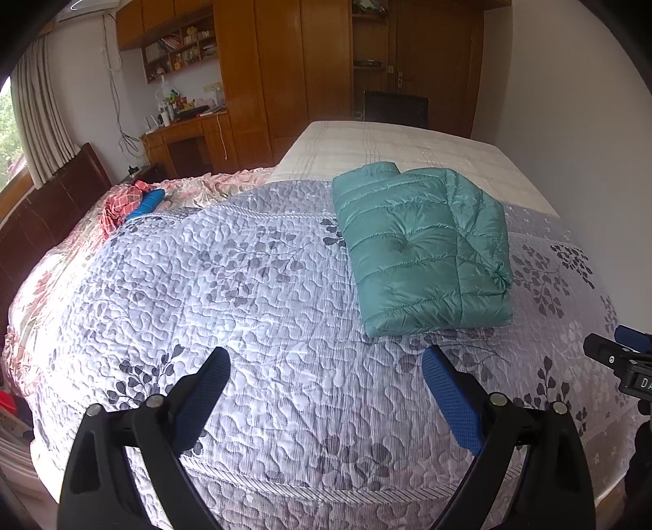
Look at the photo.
### Check the photo: how much farther is the teal puffer jacket seen at [419, 248] than pixel [373, 470]?
8.0 cm

### What's the z-distance of pixel [316, 323] from the camera?
36.3 cm

### Need depth of the cream striped sheet seen at [399, 150] from the camera.
79.6 cm

### Depth ordering question: pixel [203, 140] in front of pixel [329, 400] relative to the camera? Return a boolean.
false

### Say the depth of pixel [313, 420].
27.1 cm

### Work out how far pixel [440, 122] is from the camera's viewpoint.
214.8 cm

### From the camera, how far is pixel [460, 453]?
22.1 cm

